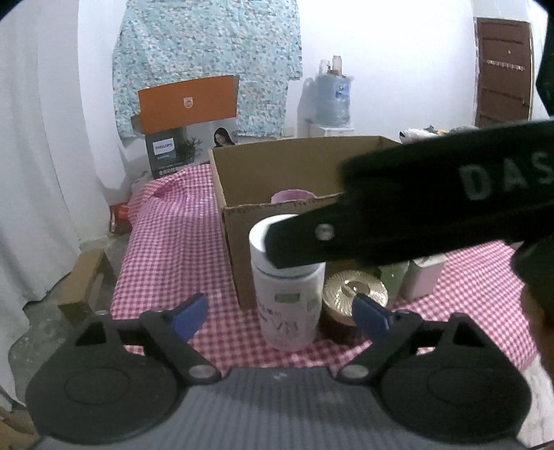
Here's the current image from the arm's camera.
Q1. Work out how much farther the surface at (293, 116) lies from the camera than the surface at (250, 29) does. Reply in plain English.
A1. The camera's distance to the surface at (293, 116) is greater than its distance to the surface at (250, 29) by 0.43 meters.

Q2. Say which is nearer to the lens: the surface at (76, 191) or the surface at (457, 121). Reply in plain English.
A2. Of the two, the surface at (76, 191) and the surface at (457, 121), the one nearest the camera is the surface at (76, 191).

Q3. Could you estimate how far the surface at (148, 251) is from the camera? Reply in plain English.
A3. The surface at (148, 251) is at a depth of 0.33 meters.

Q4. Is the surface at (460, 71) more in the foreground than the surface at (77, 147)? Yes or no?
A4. No.

